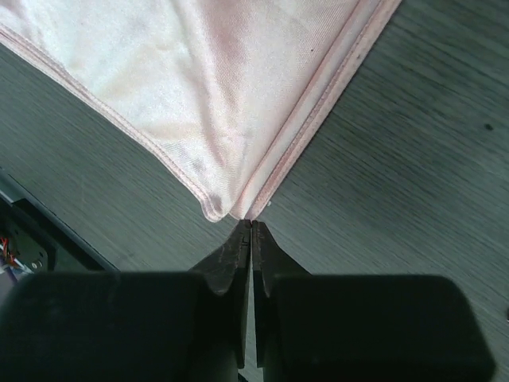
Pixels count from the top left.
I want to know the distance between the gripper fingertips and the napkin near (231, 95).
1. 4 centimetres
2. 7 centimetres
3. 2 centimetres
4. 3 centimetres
2. 7 centimetres
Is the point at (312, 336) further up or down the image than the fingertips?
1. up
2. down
2. down
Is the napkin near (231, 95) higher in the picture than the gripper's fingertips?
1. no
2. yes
2. yes
